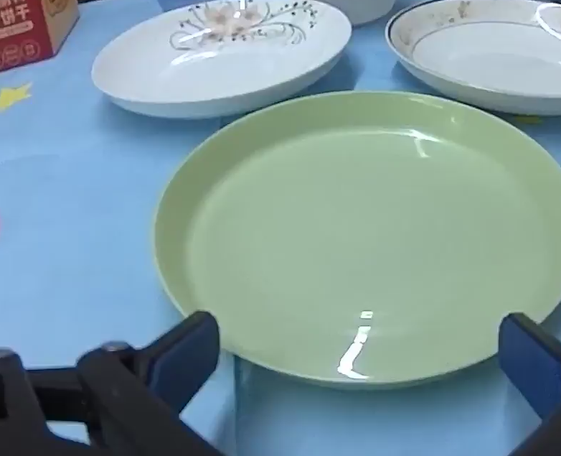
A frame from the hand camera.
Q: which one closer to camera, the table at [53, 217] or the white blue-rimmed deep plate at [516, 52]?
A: table
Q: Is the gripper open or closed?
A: It is open.
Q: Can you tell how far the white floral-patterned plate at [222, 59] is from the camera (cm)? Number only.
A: 38.9
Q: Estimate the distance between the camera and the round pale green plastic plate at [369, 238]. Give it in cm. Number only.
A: 22.8
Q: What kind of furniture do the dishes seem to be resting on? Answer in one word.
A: Table
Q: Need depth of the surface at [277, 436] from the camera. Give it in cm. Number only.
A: 16.7
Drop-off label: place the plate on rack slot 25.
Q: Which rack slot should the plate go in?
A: Slot 25
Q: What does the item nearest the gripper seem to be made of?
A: It seems to be made of smooth, shiny plastic.
